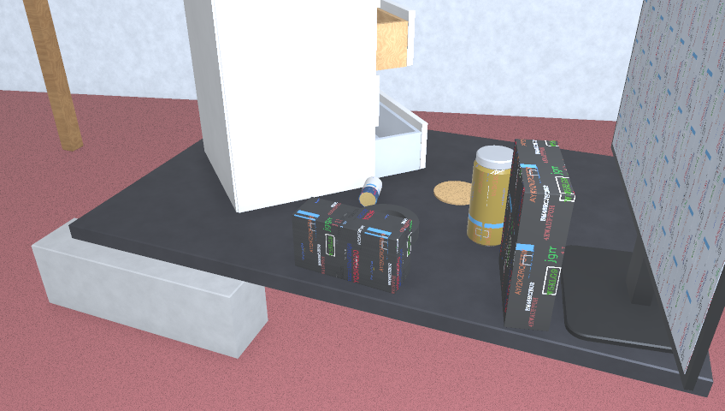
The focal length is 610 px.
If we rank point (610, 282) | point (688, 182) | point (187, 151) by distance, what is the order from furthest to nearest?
point (187, 151), point (610, 282), point (688, 182)

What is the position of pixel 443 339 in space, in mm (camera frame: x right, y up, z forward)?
(290, -480, 2173)

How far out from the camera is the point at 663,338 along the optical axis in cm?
77.9

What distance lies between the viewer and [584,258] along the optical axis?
36.86 inches

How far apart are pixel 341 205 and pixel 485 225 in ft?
0.765

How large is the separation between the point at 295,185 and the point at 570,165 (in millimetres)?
570

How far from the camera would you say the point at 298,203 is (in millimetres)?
1106

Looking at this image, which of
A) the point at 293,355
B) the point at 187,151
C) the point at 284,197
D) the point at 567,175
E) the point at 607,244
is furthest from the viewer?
the point at 293,355

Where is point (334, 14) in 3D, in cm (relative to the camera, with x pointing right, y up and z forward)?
(-4.5, 30.8, 98.2)

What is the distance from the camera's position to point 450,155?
1286 mm

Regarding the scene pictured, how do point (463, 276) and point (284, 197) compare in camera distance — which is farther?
point (284, 197)

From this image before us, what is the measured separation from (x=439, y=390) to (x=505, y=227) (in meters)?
1.221

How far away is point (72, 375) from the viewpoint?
2.021 meters

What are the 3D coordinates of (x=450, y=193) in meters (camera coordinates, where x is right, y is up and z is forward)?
(0.165, 0.023, 1.132)

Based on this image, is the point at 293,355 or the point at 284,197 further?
the point at 293,355

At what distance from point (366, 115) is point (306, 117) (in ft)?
0.374

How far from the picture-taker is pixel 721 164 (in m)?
0.545

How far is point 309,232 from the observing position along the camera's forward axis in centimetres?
89.0

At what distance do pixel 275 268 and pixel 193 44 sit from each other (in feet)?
1.607

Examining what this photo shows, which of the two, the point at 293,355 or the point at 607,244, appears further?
the point at 293,355

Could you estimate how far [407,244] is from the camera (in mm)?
877

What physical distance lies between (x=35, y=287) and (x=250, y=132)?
187.2 cm

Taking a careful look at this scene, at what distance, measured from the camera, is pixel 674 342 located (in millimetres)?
613
